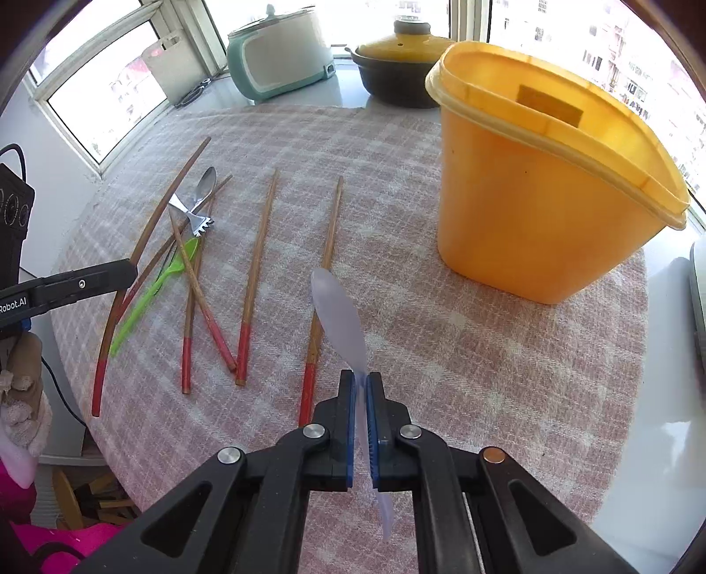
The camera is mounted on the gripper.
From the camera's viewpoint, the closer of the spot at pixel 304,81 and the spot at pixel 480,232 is the spot at pixel 480,232.
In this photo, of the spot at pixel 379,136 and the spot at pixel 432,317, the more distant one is the spot at pixel 379,136.
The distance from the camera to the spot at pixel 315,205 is 23 cm.
